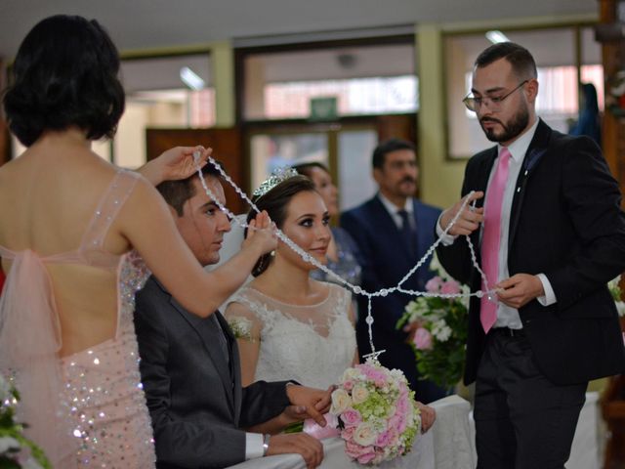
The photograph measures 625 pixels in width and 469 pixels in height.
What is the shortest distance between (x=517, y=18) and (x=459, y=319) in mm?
6354

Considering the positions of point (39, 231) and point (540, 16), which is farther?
point (540, 16)

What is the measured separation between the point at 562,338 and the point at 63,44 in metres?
1.68

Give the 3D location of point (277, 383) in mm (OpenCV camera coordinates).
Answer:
(-102, 439, 2828)

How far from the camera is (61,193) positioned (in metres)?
2.04

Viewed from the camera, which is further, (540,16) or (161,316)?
(540,16)

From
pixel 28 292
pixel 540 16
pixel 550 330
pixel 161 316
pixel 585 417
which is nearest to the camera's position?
pixel 28 292

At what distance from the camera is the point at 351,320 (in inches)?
141

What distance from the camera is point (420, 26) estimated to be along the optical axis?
9.76 meters

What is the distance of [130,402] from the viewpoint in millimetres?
2143

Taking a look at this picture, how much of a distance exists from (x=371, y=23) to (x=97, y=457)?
8168mm

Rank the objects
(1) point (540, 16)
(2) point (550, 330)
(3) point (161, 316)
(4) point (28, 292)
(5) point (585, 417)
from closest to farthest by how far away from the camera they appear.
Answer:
1. (4) point (28, 292)
2. (3) point (161, 316)
3. (2) point (550, 330)
4. (5) point (585, 417)
5. (1) point (540, 16)

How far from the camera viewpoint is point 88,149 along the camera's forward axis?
2113 millimetres

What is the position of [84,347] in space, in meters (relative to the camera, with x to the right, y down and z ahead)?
(-0.50, 0.25, 2.09)

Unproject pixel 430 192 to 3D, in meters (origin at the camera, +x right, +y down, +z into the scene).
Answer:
(1.20, -0.42, 9.81)

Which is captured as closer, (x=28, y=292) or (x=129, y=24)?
(x=28, y=292)

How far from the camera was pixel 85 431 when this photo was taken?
6.90 ft

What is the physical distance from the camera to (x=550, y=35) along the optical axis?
31.3 ft

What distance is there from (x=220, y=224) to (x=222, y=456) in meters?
0.62

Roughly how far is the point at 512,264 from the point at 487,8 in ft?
21.7

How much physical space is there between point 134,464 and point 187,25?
26.2 ft

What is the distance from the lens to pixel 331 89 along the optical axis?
10250mm

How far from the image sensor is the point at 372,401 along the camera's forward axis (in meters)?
2.64
